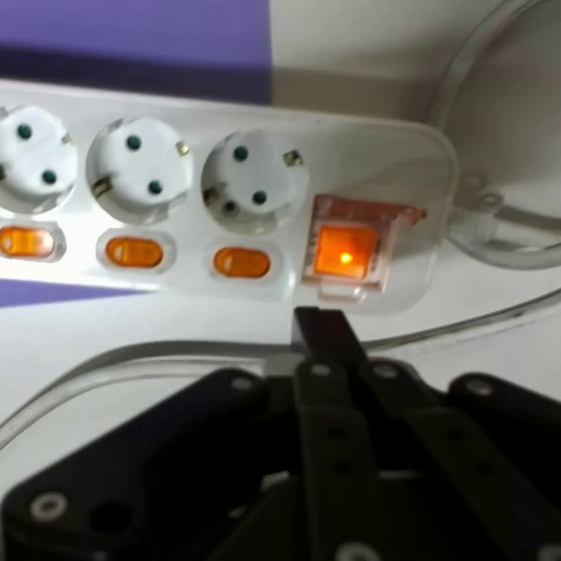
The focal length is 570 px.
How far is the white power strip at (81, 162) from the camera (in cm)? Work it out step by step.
Actual span ~ 7.3 cm
Opposite edges: (69, 282), (89, 90)
Apparent span = sqrt((89 - 69)**2 + (282 - 90)**2) = 193 px
Distance = focal length * actual span / apparent span = 570 * 7.3 / 193 = 21.6 cm
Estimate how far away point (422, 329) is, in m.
0.276
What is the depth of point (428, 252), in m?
0.221
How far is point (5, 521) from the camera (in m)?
0.080
